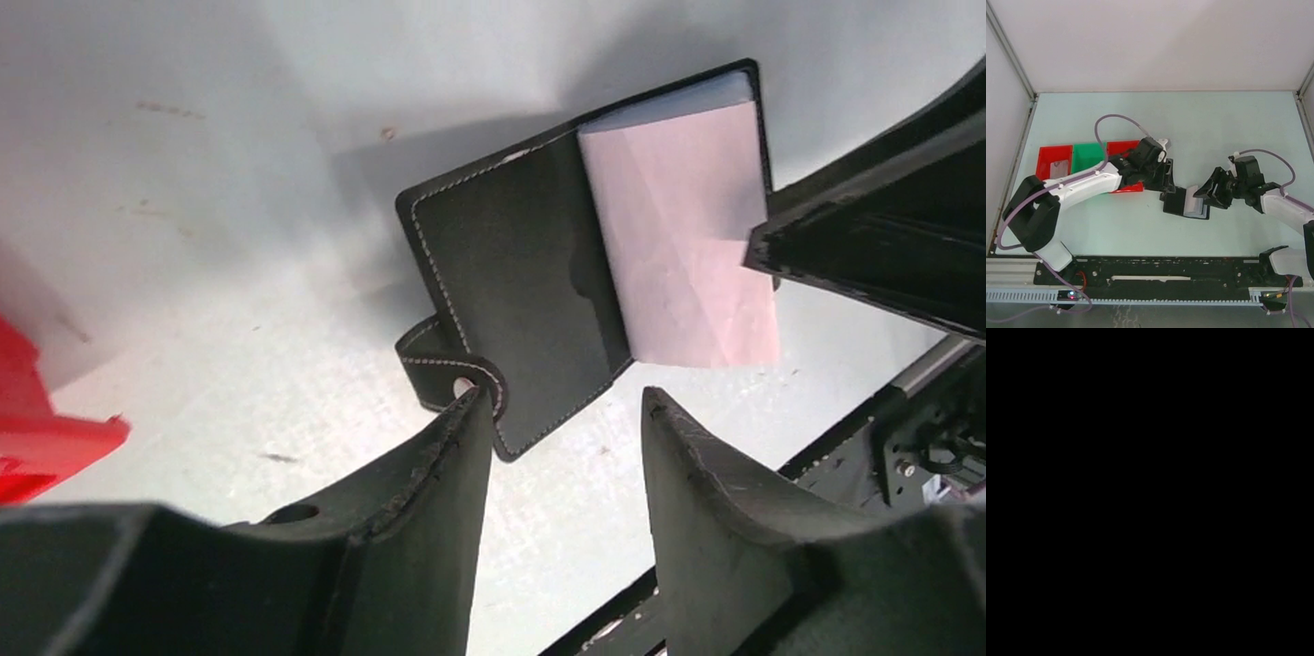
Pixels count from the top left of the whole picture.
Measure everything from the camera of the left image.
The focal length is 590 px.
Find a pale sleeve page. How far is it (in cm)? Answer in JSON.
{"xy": [687, 232], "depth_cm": 20.5}
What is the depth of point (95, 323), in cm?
16.5
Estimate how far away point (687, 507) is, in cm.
8.6
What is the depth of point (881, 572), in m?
0.039
